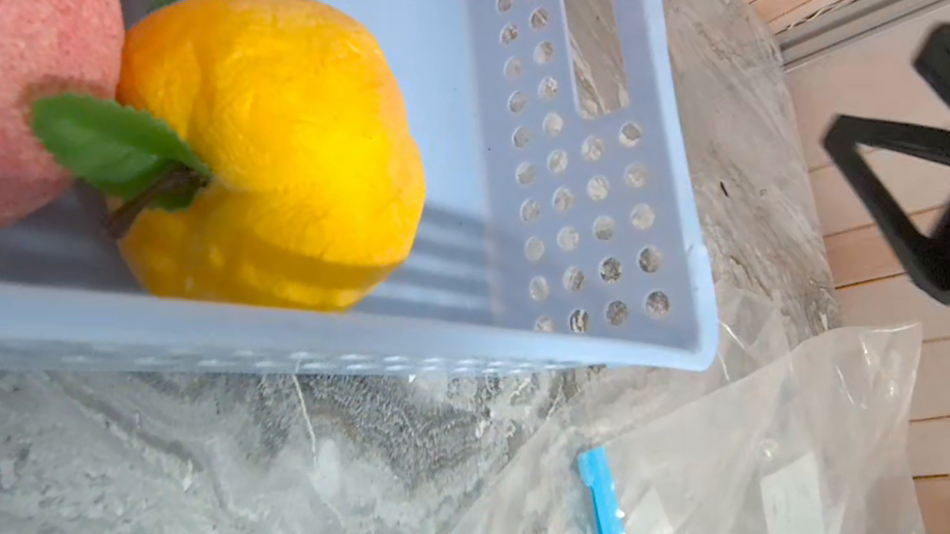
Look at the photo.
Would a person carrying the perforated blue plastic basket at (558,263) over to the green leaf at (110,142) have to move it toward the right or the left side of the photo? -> left
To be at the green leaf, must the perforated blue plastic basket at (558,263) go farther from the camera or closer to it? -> closer
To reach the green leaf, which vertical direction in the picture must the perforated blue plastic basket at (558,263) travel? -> up
